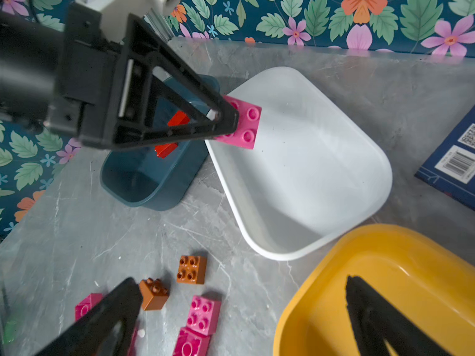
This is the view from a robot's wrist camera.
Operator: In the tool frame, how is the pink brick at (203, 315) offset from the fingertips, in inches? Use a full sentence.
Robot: The gripper should go 1.7 in to the left, 6.6 in down and 3.5 in forward.
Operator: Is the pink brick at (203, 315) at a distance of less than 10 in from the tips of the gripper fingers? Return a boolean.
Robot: True
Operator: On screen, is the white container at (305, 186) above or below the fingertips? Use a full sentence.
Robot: The white container at (305, 186) appears above the fingertips in the image.
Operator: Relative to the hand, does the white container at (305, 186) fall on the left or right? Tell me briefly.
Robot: Pretty sure it's right.
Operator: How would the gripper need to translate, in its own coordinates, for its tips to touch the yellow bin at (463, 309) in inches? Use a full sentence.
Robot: That's 7.6 in to the right, 3.8 in down and 2.0 in forward.
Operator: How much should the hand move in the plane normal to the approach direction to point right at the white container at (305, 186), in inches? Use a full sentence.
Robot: Move the gripper 3.6 in to the right and 2.4 in down.
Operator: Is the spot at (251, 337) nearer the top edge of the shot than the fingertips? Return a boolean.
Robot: False.
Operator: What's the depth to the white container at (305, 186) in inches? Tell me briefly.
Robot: Approximately 11.3 in.
